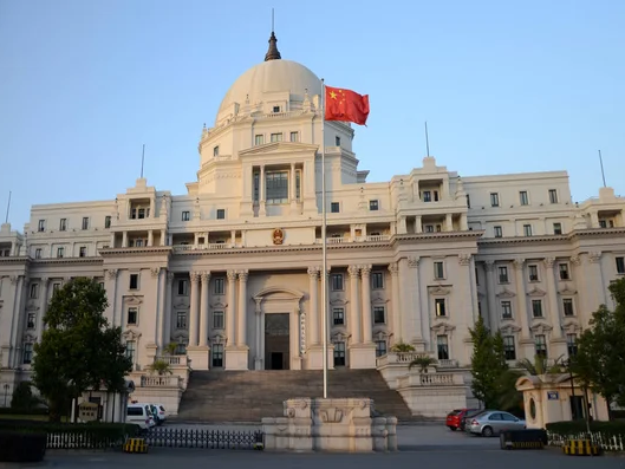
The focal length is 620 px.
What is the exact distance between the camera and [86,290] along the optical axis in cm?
3033

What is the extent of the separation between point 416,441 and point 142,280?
118 ft

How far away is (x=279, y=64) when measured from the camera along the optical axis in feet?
250

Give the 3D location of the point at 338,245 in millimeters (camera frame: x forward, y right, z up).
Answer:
(58536, 2475, -1010)

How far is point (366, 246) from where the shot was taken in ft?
193

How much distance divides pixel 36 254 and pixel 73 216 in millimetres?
5520

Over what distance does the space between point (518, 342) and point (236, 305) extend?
26879mm

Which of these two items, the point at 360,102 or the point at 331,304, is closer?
the point at 360,102

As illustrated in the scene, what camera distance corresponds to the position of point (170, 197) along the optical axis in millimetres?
64628

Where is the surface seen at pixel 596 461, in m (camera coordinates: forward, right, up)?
(20.55, 9.52, -7.61)

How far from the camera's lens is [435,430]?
122 ft

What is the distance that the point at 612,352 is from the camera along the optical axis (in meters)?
25.9

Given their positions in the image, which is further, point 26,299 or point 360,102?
point 26,299

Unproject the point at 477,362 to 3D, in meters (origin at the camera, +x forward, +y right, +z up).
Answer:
(47.72, 12.86, -9.92)

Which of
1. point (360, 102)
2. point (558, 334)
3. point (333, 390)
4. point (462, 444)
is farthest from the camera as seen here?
point (558, 334)

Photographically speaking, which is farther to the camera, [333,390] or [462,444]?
[333,390]

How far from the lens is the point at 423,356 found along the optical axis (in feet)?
159

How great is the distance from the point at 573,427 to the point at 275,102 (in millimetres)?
54413

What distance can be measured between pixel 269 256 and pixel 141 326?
45.2 ft

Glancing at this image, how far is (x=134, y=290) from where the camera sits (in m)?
59.6

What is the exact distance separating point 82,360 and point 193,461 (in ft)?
33.8

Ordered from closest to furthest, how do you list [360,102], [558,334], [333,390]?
[360,102] < [333,390] < [558,334]

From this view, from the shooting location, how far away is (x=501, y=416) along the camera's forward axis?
33.5m
